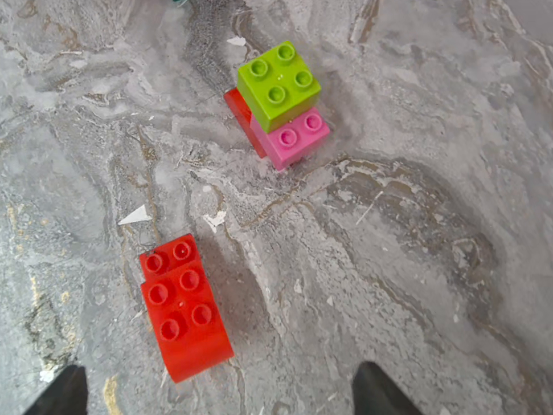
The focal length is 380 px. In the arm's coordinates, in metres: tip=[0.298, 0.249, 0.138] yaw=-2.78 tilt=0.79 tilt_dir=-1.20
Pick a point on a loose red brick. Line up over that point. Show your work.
Loose red brick: pixel (184, 305)
Going straight down, the gripper lands at: (227, 348)
Error right in the picture ~ -0.022 m
Error up in the picture ~ 0.019 m
Picture right, in the arm's axes = (cos(yaw), sin(yaw)) = (cos(-2.78), sin(-2.78)) = (-0.935, -0.354)
Picture up, in the arm's axes = (-sin(yaw), cos(yaw)) = (0.354, -0.935)
Move = error right * picture right + error up * picture up = -0.022 * (-0.935, -0.354) + 0.019 * (0.354, -0.935) = (0.027, -0.010) m
Target = tip + move = (0.298, 0.249) + (0.027, -0.010) = (0.325, 0.239) m
Distance to move = sqrt(0.027**2 + (-0.010)**2) = 0.029 m
Already lined up (within 0.02 m)? 0.029 >= 0.02, so no
